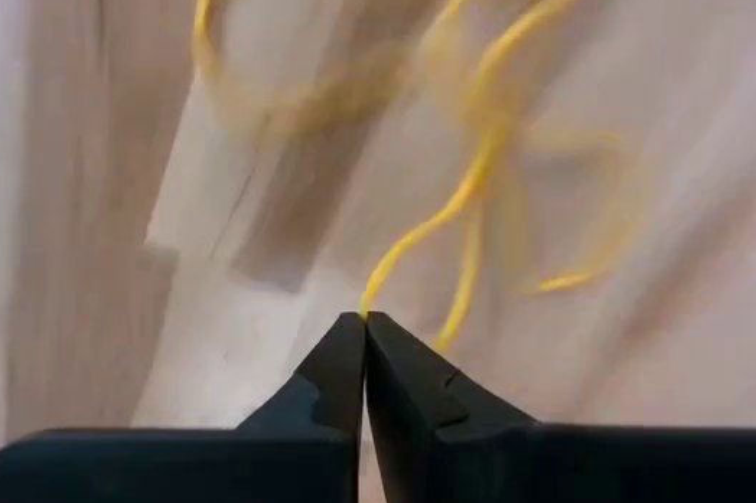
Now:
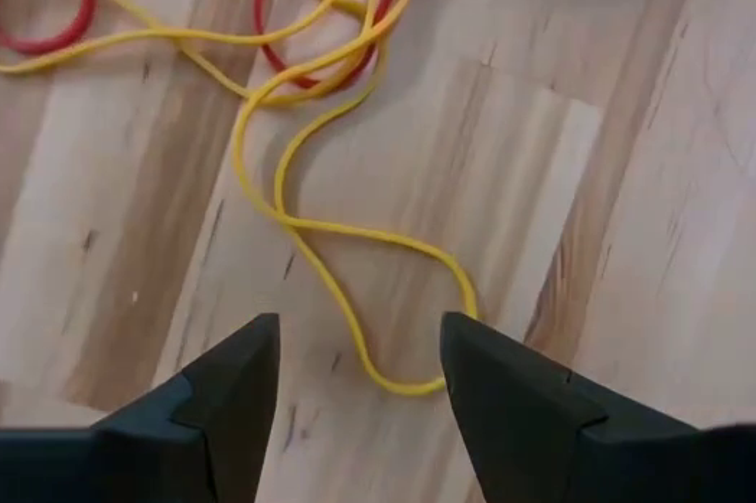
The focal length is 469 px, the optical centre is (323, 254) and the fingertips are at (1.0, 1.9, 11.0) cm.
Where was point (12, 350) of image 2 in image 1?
[188, 218]
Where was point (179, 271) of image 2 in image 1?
[354, 160]
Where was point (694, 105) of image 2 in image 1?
out of view
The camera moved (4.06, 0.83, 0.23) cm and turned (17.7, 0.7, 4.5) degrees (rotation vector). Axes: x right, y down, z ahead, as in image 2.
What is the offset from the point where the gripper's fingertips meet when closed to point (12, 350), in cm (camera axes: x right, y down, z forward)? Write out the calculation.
Match in image 1: (188, 218)
Lens distortion: small
Without the rotation = (188, 218) rotated by (-17.7, -0.7, -4.5) degrees = (181, 376)
Shift in x = 181 - 12 = 169 px
Pixels from centre = 181 - 323 = -142 px
Depth = (focal length * move right - pixels from centre * move ahead) / shift = (469 * 4.06 - (-142) * 0.23) / 169 = (1904.14 - (-32.66)) / 169 = 1936.8 / 169 = 11.5 cm
Right of the camera ~ -7.8 cm
Down from the camera ~ 2.4 cm
Offset = (right, down, depth) - fingertips = (-7.8, 2.4, 11.5) - (1.0, 1.9, 11.0) = (-8.8, 0.5, 0.5) cm
Between the fingers? no
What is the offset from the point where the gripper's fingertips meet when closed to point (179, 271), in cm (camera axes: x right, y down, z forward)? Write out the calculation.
Match in image 1: (354, 160)
Lens distortion: small
Without the rotation = (354, 160) rotated by (-17.7, -0.7, -4.5) degrees = (346, 304)
Shift in x = 346 - 179 = 167 px
Pixels from centre = 346 - 323 = 23 px
Depth = (focal length * move right - pixels from centre * move ahead) / shift = (469 * 4.06 - 23 * 0.23) / 167 = (1904.14 - 5.29) / 167 = 1898.85 / 167 = 11.4 cm
Right of the camera = (x - centre x) * depth / focal length = (179 - 323) * 11.4 / 469 = -3.5 cm
Down from the camera = (y - centre y) * depth / focal length = (271 - 254) * 11.4 / 469 = 0.4 cm
Offset = (right, down, depth) - fingertips = (-3.5, 0.4, 11.4) - (1.0, 1.9, 11.0) = (-4.5, -1.5, 0.4) cm
Between the fingers? maybe
